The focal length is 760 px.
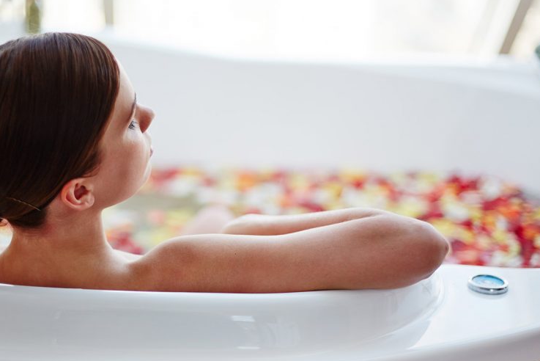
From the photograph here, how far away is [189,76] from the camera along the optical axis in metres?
2.20

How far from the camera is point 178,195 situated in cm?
217

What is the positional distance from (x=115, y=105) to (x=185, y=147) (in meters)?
1.30

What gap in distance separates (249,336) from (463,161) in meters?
1.48

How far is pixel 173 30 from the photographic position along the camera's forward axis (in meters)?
4.52

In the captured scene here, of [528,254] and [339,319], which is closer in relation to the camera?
[339,319]

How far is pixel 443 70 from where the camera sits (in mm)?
2238

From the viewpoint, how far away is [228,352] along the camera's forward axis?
0.97m

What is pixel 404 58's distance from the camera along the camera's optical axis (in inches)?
89.5

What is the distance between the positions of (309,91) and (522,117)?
1.99ft

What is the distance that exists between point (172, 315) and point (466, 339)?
39cm

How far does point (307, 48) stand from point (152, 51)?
7.51 ft

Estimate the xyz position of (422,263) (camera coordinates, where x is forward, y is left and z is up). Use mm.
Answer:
(1064, -211, -115)

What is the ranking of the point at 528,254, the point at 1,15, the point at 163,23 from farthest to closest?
1. the point at 163,23
2. the point at 1,15
3. the point at 528,254

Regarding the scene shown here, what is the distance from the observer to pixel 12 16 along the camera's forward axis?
2.23m

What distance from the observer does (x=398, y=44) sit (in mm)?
5157

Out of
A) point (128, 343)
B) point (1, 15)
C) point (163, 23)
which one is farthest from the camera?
point (163, 23)

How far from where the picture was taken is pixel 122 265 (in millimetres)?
1085

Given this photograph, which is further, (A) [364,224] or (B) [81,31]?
(B) [81,31]

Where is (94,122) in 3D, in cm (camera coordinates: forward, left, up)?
(96, 22, 7)

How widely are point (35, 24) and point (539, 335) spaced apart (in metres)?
1.60

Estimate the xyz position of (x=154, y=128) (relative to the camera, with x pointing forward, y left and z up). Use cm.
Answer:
(225, 34, 15)

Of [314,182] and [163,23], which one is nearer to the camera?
[314,182]
